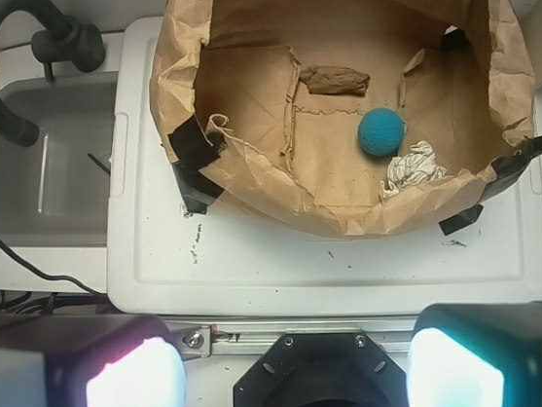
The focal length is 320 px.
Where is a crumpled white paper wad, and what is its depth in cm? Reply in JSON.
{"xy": [414, 169], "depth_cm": 25.5}
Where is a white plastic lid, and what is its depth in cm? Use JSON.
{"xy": [327, 266], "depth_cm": 28.0}
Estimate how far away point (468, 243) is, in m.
0.28
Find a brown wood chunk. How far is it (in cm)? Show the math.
Pixel: (336, 79)
Edges: (299, 79), (368, 82)
Apparent size = √((368 - 299)² + (82 - 79)²) = 69 px
Real size ≈ 6.3 cm
Distance from the camera = focal length · real size / apparent size = 320 · 6.3 / 69 = 29.2 cm
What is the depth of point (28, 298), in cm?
29.4
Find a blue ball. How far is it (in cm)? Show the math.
Pixel: (382, 131)
Edges: (381, 108), (381, 156)
Apparent size = 156 - 108 = 48 px
Real size ≈ 4.0 cm
Distance from the camera = focal length · real size / apparent size = 320 · 4.0 / 48 = 26.7 cm
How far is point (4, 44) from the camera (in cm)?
34.0
